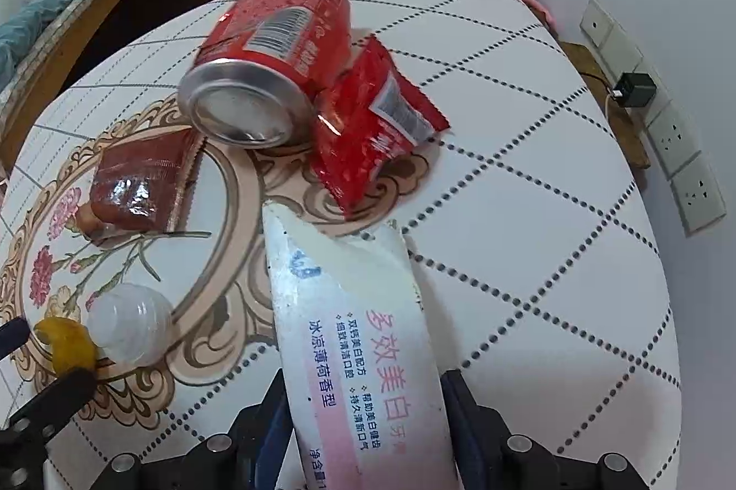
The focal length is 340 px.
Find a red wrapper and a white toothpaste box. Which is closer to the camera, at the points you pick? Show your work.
Red wrapper: at (375, 132), depth: about 11.7 cm
White toothpaste box: at (365, 358), depth: about 9.7 cm
Compare the depths: 9.7 < 11.7
Answer: white toothpaste box
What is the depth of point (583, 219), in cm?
13.1
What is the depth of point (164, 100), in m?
0.183
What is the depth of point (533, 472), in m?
0.063
